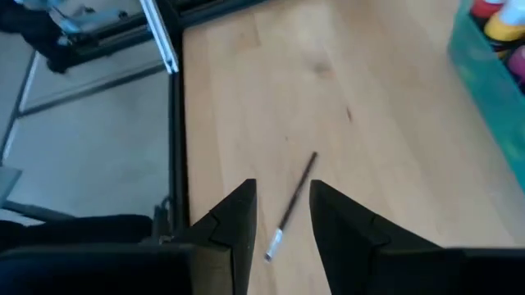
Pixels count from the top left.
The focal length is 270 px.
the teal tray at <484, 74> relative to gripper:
Right: 9.3 inches, then up: 1.1 inches, then forward: 8.1 inches
